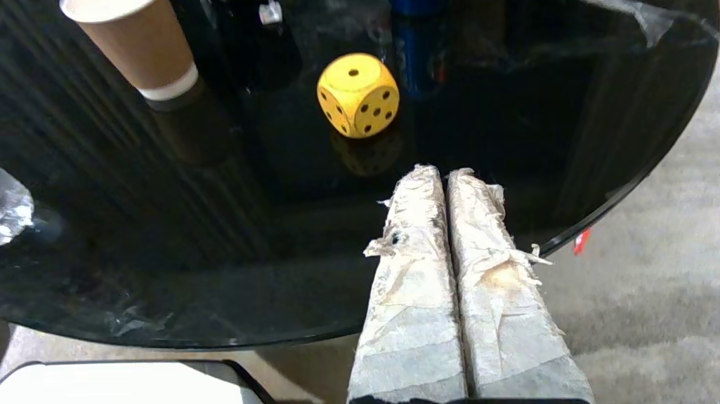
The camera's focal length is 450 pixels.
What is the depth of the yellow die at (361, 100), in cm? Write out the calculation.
Physical size ≈ 6.5 cm
Edges: (339, 57), (377, 132)
Size in the image = sqrt((377 - 339)^2 + (132 - 57)^2) = 84 px
Depth = focal length * physical size / size in the image = 450 * 6.5 / 84 = 34.8 cm
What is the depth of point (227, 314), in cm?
30.4
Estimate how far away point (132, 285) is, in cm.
32.1
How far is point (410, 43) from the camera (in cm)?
44.1
